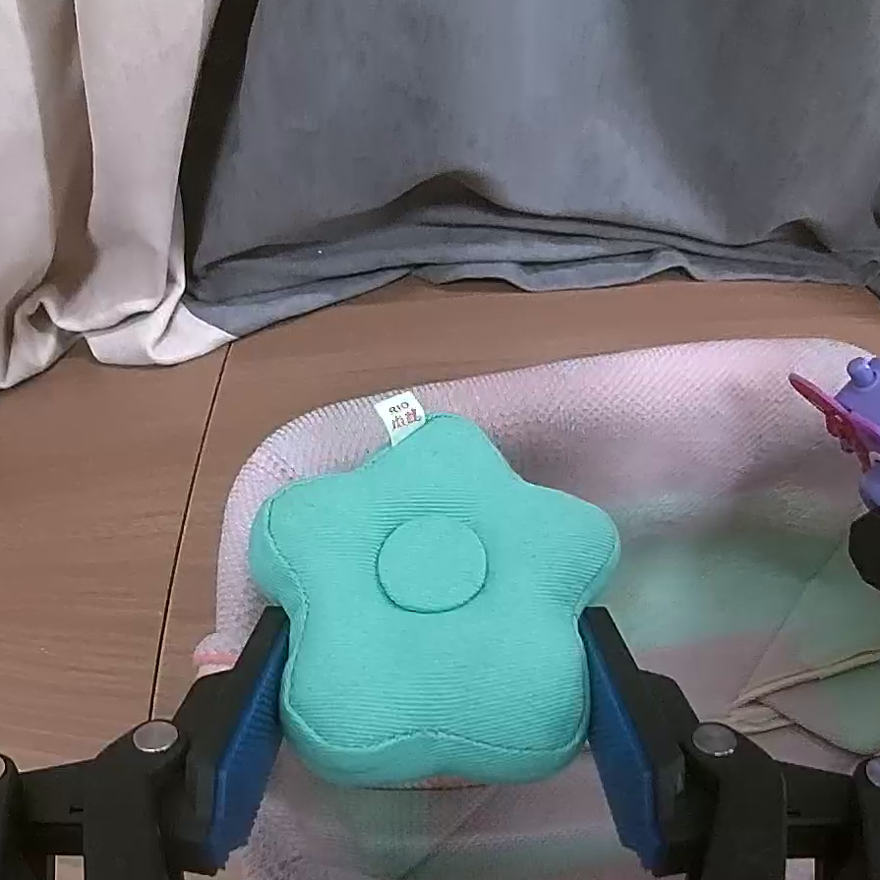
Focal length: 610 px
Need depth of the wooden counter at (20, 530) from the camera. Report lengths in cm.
29.8 cm
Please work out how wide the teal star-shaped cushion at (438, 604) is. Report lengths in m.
0.059 m
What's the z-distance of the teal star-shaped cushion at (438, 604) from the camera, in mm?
105 mm
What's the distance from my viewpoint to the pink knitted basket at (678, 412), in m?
0.175 m
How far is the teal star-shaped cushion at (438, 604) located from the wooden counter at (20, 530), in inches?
12.3 in
